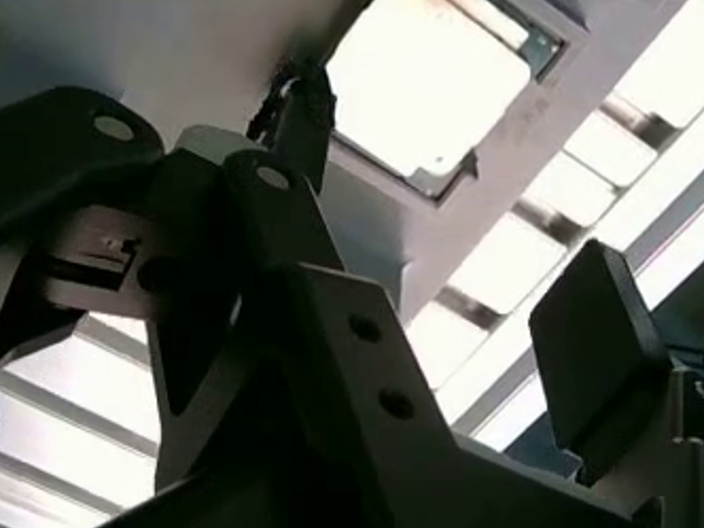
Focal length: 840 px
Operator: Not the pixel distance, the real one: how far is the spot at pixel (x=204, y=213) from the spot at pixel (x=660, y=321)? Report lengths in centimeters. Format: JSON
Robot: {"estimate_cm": 128.5}
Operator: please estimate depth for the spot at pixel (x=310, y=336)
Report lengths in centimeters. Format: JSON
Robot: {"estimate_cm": 8.8}
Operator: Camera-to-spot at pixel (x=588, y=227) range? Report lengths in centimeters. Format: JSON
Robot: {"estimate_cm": 25.3}
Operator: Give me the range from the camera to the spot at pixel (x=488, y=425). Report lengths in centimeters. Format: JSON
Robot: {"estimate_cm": 29.7}
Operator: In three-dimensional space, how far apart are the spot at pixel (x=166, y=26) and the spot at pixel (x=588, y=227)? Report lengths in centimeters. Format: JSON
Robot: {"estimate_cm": 13.5}
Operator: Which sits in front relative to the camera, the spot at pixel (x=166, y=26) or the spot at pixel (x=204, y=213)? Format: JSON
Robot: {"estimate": "spot at pixel (x=204, y=213)"}
